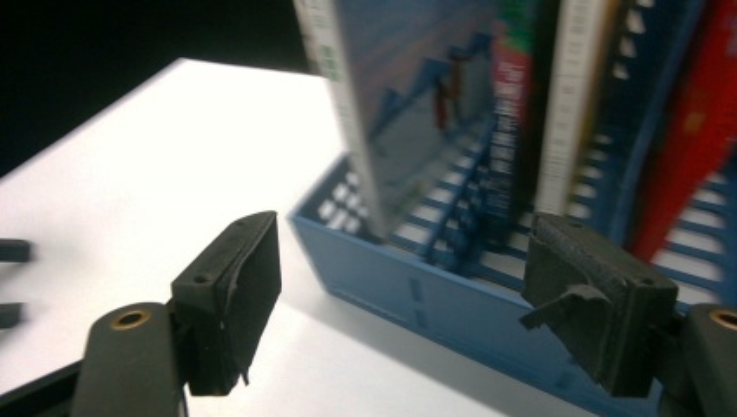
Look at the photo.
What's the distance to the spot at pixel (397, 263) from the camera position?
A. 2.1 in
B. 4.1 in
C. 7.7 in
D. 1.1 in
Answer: C
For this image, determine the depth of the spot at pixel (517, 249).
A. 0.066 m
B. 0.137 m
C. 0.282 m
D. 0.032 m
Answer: C
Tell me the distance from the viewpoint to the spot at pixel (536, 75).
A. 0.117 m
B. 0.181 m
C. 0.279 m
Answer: B
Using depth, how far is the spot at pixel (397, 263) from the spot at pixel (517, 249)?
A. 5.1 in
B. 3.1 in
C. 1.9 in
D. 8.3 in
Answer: A
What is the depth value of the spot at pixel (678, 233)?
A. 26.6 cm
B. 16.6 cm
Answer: A
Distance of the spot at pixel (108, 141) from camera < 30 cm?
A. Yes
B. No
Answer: B
